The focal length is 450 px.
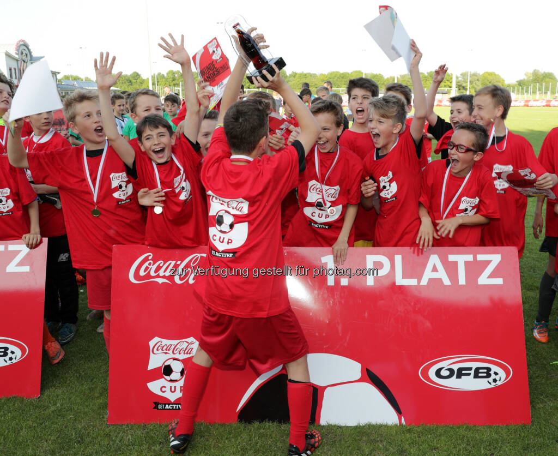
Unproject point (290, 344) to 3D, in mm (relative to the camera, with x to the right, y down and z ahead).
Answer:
(73, 763, 2980)

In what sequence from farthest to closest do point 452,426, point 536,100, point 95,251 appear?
point 536,100, point 95,251, point 452,426

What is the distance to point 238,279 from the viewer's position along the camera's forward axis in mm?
2857

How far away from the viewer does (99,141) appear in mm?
3961

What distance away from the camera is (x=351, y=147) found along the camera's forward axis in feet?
15.8

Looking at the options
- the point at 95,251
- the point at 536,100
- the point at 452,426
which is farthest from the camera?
the point at 536,100

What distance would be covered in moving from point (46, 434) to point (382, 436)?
7.98ft

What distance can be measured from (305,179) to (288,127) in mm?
507

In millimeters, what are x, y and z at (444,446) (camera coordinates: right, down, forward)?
(1131, 1493, 3107)

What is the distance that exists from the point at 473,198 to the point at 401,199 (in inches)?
22.3

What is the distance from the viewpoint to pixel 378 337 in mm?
3486

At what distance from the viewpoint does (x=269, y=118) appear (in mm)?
4160

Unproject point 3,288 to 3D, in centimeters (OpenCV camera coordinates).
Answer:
(-235, 51, 387)

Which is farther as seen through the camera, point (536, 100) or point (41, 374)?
point (536, 100)

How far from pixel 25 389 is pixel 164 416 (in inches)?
50.5

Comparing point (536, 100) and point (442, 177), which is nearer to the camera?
point (442, 177)

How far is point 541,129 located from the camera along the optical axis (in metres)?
29.6

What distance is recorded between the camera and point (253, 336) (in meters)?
2.91

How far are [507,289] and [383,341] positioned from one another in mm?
1026

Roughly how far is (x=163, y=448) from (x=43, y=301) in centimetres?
168

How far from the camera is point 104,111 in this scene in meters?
3.47

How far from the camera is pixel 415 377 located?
11.2 ft

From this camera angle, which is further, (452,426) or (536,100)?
(536,100)
